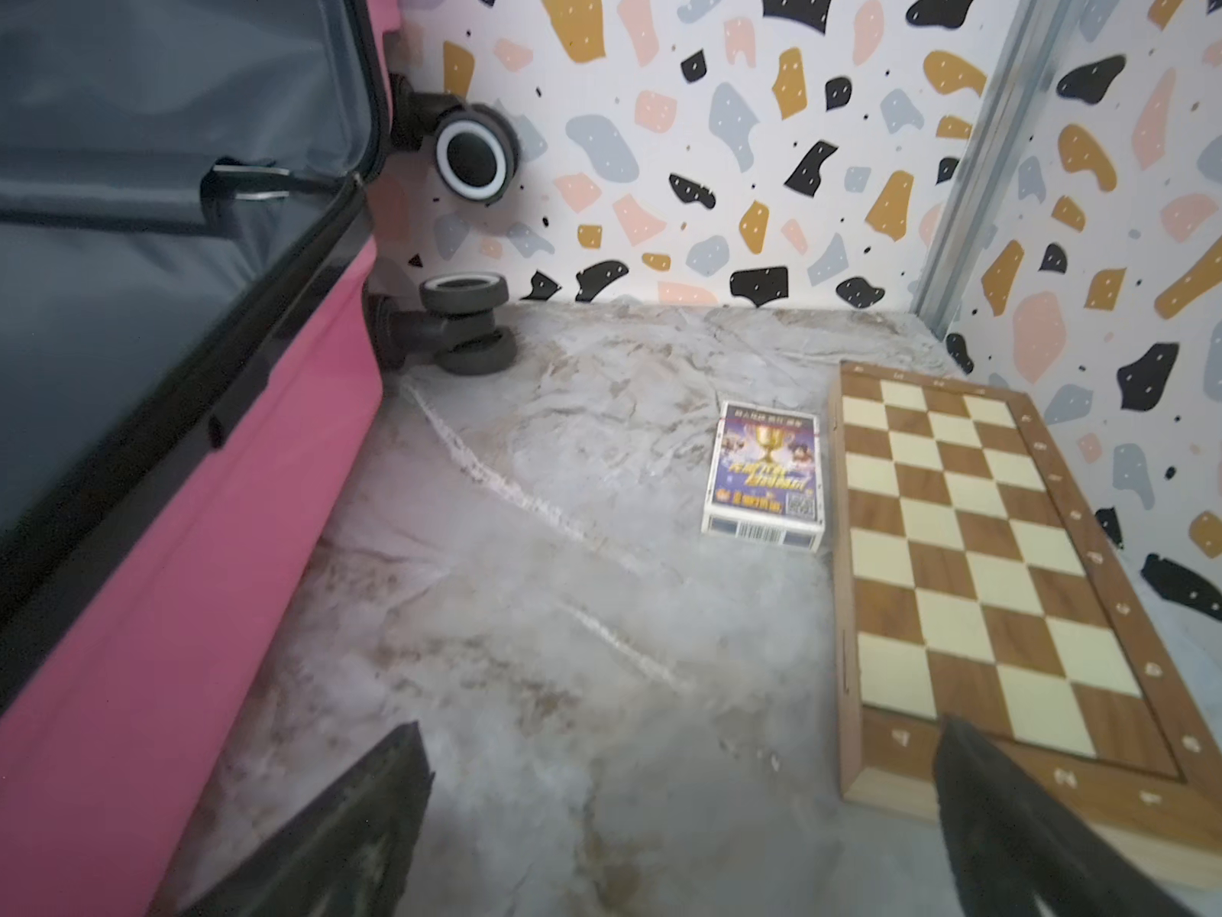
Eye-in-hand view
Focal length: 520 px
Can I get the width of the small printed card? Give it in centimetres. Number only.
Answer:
5.7
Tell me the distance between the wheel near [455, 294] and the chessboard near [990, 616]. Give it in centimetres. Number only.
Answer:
31.9
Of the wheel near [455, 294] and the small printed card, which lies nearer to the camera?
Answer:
small printed card
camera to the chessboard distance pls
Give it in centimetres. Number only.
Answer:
20.2
